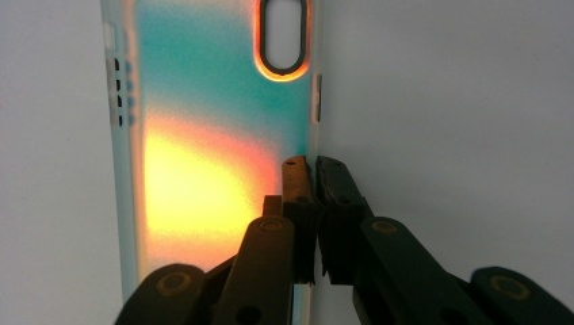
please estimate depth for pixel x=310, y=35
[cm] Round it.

10 cm.

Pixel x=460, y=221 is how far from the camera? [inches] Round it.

4 in.

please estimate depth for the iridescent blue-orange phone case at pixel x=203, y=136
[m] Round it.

0.11 m.

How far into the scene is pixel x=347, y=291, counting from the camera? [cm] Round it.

11 cm.

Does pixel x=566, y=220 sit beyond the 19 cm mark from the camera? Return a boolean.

False

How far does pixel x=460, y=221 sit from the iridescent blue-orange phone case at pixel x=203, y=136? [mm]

100 mm.

